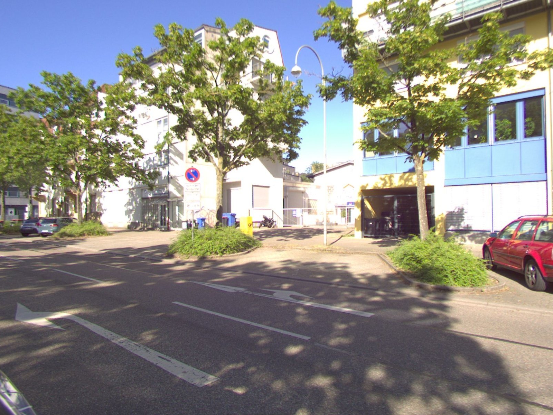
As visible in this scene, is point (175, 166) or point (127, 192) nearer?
point (175, 166)

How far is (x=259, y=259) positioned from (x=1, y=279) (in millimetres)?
7250

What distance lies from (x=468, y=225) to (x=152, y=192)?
84.0 ft

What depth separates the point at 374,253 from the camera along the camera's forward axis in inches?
500

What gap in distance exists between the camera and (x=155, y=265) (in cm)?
1148

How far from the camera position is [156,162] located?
30.8 m

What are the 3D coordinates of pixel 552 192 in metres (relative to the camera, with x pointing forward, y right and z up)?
(13.16, 10.38, 0.56)

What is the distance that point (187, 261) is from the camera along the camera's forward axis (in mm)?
12205

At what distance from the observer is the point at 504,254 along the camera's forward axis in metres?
8.56

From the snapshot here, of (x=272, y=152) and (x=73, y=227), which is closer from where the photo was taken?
(x=272, y=152)

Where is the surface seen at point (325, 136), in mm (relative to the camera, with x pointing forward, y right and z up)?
(14616, 2051, 2907)

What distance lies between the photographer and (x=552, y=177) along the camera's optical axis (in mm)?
13174

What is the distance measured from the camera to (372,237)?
703 inches

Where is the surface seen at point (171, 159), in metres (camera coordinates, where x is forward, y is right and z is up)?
(29.22, -8.96, 4.00)

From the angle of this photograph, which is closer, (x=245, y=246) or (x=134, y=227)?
(x=245, y=246)

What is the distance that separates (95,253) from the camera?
1541 cm

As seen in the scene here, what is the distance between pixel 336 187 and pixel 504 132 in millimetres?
28240

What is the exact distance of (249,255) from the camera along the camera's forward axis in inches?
528

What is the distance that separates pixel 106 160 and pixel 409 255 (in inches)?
826

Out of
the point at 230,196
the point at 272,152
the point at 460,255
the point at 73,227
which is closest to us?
the point at 460,255

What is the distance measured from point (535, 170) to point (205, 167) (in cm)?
2263

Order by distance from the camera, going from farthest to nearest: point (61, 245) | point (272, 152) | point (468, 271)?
point (61, 245), point (272, 152), point (468, 271)

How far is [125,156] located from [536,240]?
27992 millimetres
